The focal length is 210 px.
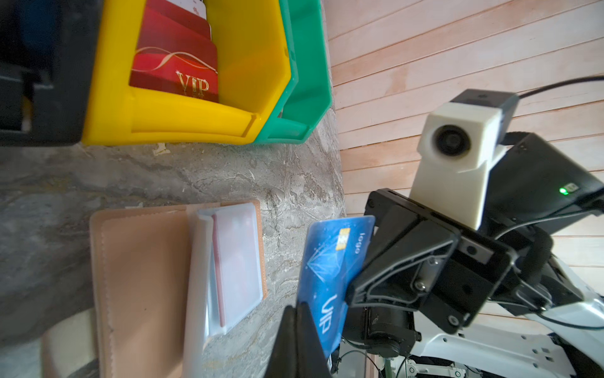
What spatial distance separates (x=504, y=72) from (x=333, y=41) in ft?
1.388

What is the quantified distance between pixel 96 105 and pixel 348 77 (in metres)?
0.660

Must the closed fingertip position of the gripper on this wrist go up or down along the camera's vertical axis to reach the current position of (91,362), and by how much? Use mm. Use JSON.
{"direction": "down", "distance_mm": 33}

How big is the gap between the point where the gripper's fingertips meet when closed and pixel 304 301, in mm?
6

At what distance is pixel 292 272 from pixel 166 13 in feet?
0.952

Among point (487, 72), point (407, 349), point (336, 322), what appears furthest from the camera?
point (487, 72)

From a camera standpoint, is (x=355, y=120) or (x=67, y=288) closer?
(x=67, y=288)

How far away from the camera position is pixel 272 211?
0.911ft

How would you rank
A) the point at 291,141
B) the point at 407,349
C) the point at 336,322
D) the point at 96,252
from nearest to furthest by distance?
1. the point at 96,252
2. the point at 336,322
3. the point at 291,141
4. the point at 407,349

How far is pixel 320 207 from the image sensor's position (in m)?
0.438

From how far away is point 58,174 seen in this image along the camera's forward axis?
106 mm

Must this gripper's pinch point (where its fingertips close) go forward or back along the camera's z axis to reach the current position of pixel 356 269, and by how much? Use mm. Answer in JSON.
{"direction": "forward", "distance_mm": 28}

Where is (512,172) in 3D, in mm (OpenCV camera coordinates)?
(177, -16, 172)

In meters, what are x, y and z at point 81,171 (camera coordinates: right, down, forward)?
(-0.116, -0.011, 0.114)

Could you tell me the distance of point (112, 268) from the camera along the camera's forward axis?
0.335 feet

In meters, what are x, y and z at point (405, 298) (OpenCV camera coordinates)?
(0.074, 0.067, 0.143)

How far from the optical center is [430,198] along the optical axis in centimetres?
16.4

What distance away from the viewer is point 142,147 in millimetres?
142

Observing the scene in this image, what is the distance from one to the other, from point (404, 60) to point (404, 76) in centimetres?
3.5

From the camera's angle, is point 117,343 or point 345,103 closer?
point 117,343

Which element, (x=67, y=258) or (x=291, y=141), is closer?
(x=67, y=258)

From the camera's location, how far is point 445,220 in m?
0.158

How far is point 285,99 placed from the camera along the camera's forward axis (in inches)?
7.24

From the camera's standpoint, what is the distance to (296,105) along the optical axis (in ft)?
0.947

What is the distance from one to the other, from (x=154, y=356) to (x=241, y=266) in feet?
0.288

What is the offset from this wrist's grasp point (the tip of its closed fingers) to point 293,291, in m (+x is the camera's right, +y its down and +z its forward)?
(-0.004, 0.084, 0.215)

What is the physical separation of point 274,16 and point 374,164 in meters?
0.554
